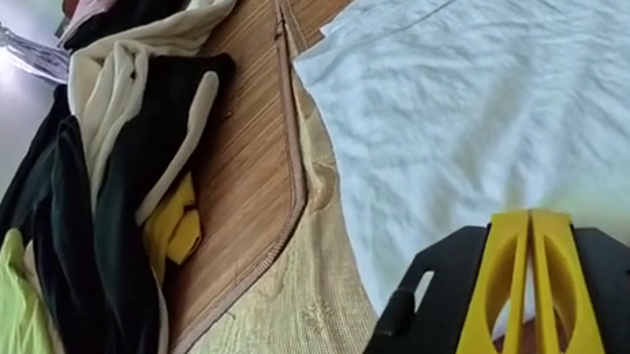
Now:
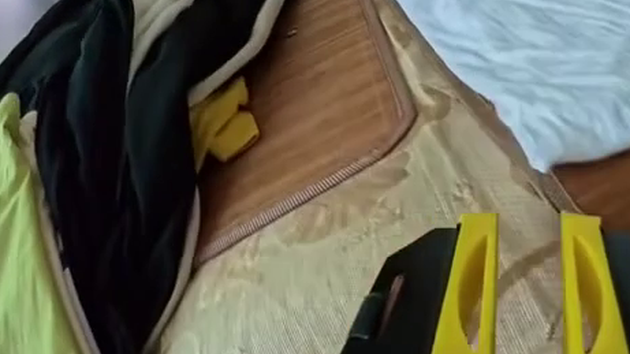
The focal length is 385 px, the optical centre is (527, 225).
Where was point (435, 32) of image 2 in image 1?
[330, 94]
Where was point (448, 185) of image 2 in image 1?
[310, 298]
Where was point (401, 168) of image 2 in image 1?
[283, 274]
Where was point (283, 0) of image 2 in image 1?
[217, 83]
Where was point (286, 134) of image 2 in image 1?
[220, 232]
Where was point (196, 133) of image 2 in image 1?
[151, 245]
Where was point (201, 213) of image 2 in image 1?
[169, 319]
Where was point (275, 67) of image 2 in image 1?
[214, 157]
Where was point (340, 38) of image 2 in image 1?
[260, 116]
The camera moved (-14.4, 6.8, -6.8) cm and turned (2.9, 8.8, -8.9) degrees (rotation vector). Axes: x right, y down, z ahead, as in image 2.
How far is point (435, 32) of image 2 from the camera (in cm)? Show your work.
In image 1: (330, 94)
Lens distortion: too large to triangulate
Depth ≈ 42.7 cm
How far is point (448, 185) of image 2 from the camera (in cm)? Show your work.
In image 1: (310, 298)
Lens distortion: too large to triangulate
Depth ≈ 28.8 cm
